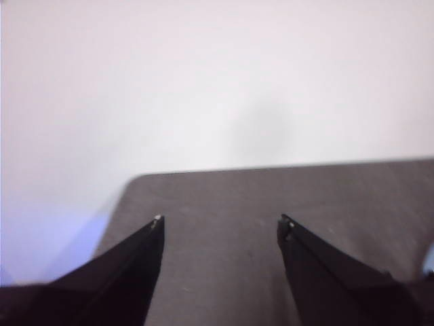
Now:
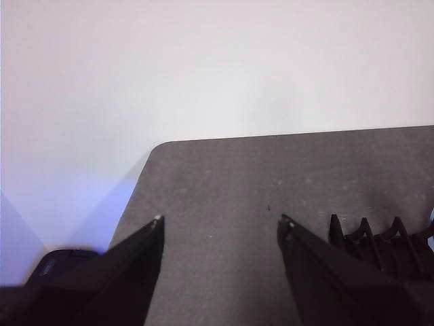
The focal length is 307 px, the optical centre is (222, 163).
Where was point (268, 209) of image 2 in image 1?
[249, 255]
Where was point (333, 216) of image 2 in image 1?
hidden
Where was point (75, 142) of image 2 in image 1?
[44, 175]
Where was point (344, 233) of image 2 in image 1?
hidden
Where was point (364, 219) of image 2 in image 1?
hidden
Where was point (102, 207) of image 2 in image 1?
[74, 242]
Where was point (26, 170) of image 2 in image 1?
out of view
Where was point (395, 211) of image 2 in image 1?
[383, 257]
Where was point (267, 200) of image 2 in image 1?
[248, 244]
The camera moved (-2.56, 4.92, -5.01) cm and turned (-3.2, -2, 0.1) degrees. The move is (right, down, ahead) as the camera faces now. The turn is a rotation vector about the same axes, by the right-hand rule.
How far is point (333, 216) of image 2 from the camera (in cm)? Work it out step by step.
In image 1: hidden, so can't triangulate
Depth: about 55.2 cm
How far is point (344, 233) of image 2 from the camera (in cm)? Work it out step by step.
In image 1: hidden, so can't triangulate
Depth: about 61.4 cm
